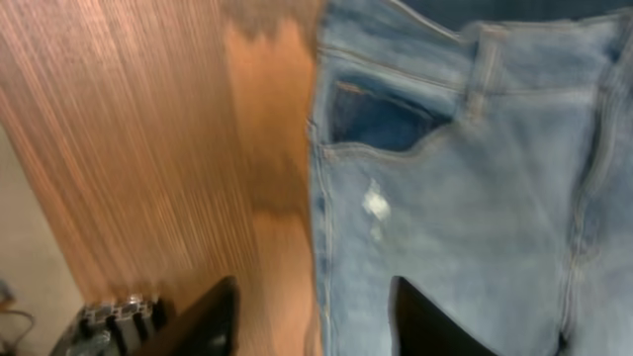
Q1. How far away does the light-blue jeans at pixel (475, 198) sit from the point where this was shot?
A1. approx. 244mm

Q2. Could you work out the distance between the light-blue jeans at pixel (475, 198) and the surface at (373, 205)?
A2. approx. 79mm

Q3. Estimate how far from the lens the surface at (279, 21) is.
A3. approx. 189mm

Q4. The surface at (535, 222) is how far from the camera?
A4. approx. 258mm

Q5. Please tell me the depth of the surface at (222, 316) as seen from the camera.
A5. approx. 79mm

